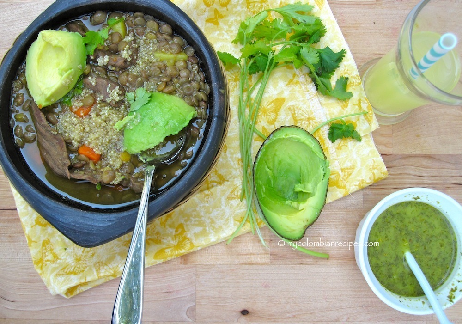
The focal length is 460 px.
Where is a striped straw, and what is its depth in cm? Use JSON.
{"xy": [435, 53], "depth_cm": 34.5}
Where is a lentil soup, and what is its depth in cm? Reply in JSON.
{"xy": [108, 107], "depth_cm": 35.7}
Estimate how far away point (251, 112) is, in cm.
41.8
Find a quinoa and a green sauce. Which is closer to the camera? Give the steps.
Quinoa: at (95, 131), depth ≈ 35.4 cm
Green sauce: at (415, 240), depth ≈ 42.4 cm
Comparison: 35.4 < 42.4
Closer: quinoa
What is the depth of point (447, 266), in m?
0.425
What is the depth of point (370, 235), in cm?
41.9
